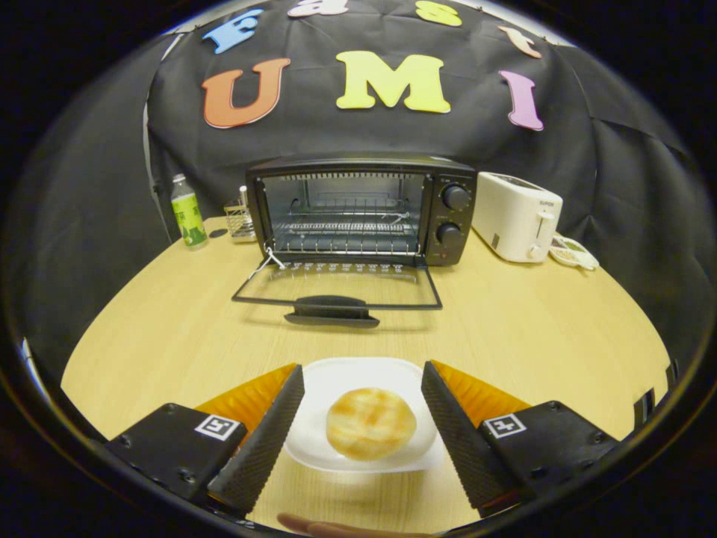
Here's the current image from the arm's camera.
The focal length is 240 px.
Camera-to-white square plate range, in inches? Return JSON.
Answer: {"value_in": 8.2}
Find a white pop-up toaster. Give the pixel, then the depth in inches. Return JSON.
Answer: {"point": [516, 215], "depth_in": 13.9}
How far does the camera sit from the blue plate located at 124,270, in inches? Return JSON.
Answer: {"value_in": null}
what is distance of the wooden table located at 177,328 to the camera
Answer in inches. Return JSON.
Answer: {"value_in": 10.9}
